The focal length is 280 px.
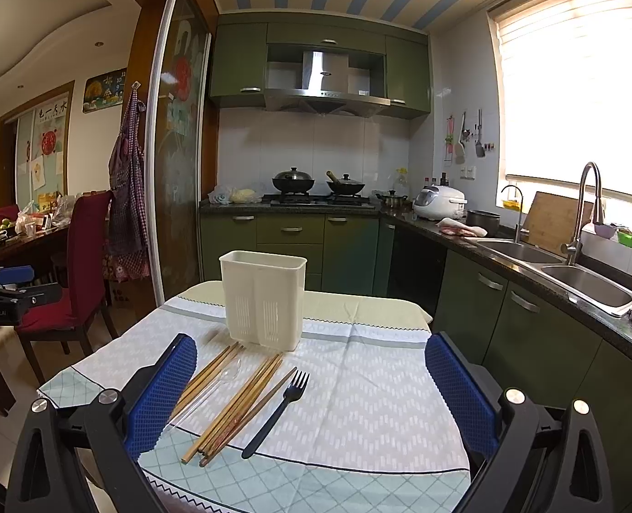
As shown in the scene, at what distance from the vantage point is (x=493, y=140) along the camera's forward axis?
1.406 meters

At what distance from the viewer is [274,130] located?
2.242 m

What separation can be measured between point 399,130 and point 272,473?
106.06 inches

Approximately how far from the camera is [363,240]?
2.022 meters

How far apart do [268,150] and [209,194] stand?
64.2 cm

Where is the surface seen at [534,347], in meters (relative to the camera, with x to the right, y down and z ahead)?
(0.637, 0.260, 0.603)

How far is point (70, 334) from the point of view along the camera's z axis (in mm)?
871

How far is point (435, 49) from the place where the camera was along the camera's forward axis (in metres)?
1.752

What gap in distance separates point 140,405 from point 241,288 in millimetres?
407

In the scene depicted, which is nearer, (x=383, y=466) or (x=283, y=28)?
(x=383, y=466)

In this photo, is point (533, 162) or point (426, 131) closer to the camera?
point (533, 162)

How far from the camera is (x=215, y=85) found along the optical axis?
1.716 meters

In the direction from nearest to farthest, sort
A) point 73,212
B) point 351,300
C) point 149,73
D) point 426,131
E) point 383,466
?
1. point 383,466
2. point 351,300
3. point 73,212
4. point 149,73
5. point 426,131

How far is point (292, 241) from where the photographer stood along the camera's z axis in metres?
1.970

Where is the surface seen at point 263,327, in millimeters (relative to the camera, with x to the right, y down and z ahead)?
(-91, 124, 476)

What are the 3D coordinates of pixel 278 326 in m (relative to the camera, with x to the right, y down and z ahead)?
(-0.063, 0.119, 0.467)

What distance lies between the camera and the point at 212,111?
1956 mm

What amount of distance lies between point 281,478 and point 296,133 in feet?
7.964

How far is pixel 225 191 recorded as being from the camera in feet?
6.677

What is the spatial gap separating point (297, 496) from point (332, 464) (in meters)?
0.059

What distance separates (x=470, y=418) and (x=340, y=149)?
250.2 centimetres

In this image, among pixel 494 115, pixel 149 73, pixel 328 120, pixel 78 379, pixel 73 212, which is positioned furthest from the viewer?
pixel 328 120
